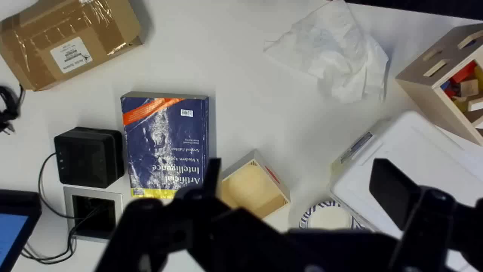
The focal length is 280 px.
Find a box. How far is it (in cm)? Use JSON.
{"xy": [251, 187], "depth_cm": 68.6}
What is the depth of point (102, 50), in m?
0.547
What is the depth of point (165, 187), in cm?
63.7
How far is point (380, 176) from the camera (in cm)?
14.7
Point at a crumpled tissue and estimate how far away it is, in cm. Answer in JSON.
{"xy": [332, 48], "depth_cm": 55.5}
